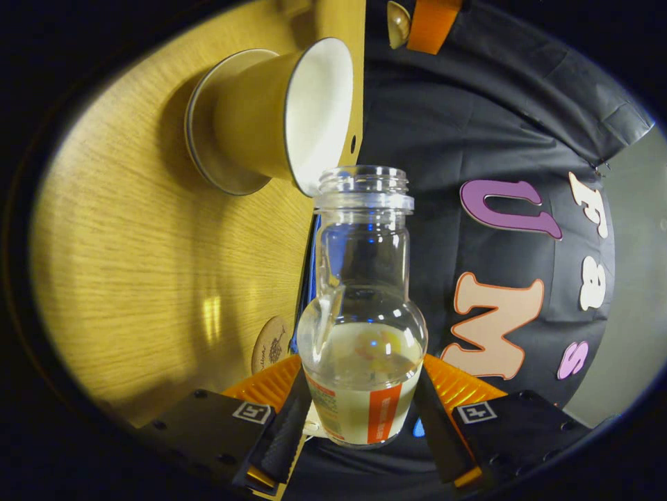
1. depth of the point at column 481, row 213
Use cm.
53.5 cm
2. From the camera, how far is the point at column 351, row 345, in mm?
85 mm
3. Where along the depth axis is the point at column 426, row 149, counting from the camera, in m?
0.606 m
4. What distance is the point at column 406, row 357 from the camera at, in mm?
84 mm
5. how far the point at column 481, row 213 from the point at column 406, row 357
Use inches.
24.7 in
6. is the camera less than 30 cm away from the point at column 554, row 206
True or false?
False
